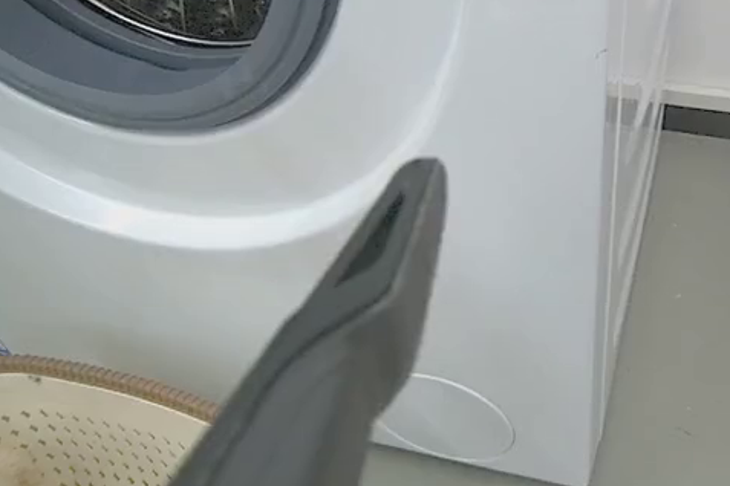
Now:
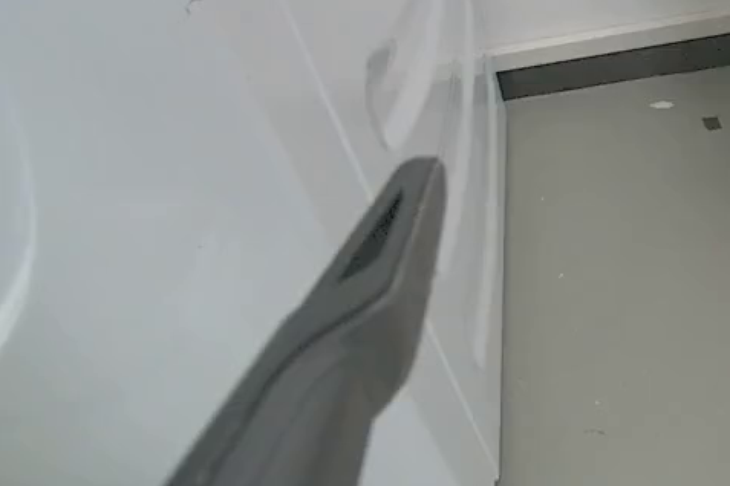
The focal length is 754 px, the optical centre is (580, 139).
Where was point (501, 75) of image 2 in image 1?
[668, 108]
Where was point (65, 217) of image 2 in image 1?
[439, 153]
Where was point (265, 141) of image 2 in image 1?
[598, 147]
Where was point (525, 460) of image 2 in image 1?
[621, 434]
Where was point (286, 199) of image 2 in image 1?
[590, 187]
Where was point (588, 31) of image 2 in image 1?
out of view
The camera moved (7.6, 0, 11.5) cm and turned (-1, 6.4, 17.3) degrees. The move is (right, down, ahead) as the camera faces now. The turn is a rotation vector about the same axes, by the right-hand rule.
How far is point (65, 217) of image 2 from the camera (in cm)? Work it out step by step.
Match in image 1: (439, 153)
Lens distortion: too large to triangulate
Depth by eye ≈ 27.3 cm
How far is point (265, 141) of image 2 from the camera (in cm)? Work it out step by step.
Match in image 1: (598, 147)
Lens distortion: small
Corrected for the turn = (598, 147) rotated by (1, -6.4, -17.3) degrees = (514, 141)
Shift in x = 514 - 265 = 249 px
Pixels from centre = 514 - 580 = -66 px
Depth = (focal length · move right - pixels from centre · move ahead) / shift = (754 · 7.6 - (-66) · 11.5) / 249 = (5730.4 - (-759)) / 249 = 6489.4 / 249 = 26.1 cm
